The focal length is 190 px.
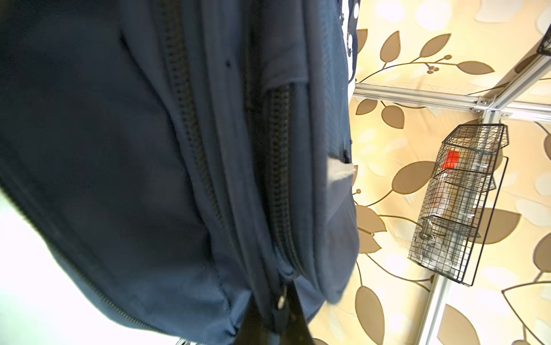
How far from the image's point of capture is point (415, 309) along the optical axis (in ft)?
1.833

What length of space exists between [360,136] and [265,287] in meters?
0.751

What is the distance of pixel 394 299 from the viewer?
0.583 metres

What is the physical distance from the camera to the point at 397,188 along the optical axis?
64.7 cm

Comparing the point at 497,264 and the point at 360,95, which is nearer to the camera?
the point at 497,264

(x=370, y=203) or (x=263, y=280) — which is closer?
(x=263, y=280)

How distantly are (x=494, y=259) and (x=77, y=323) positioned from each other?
32.61 inches

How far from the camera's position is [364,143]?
2.360ft

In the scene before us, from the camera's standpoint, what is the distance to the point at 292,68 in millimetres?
58

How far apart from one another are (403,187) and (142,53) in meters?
0.751

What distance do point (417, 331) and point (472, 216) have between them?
13.28 inches

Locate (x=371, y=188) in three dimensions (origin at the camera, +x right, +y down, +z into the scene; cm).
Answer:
(34.0, 5.4, 67.7)

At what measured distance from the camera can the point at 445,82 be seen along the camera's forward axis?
586mm

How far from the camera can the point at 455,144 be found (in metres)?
0.529

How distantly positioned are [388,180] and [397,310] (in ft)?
1.211

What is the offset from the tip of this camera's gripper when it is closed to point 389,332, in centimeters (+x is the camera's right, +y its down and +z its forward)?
(34.0, 39.4, 47.5)

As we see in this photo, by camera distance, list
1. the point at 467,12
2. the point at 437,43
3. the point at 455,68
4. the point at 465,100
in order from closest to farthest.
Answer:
the point at 467,12 < the point at 437,43 < the point at 455,68 < the point at 465,100

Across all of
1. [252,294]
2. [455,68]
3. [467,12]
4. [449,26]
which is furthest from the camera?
[455,68]

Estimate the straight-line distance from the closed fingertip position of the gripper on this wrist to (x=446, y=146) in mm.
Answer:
673

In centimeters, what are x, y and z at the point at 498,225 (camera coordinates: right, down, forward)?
(61.0, 13.4, 52.2)

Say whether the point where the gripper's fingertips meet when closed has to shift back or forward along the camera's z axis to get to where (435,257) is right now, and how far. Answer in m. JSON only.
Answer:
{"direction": "forward", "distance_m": 0.351}

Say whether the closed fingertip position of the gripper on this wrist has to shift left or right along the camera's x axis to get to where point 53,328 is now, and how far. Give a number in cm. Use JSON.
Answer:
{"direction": "left", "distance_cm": 15.6}

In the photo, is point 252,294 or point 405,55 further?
point 405,55

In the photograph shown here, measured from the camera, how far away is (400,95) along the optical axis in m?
0.682

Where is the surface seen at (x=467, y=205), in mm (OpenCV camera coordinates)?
(534, 85, 532)

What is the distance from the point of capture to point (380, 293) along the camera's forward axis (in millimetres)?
600

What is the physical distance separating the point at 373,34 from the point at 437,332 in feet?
2.566
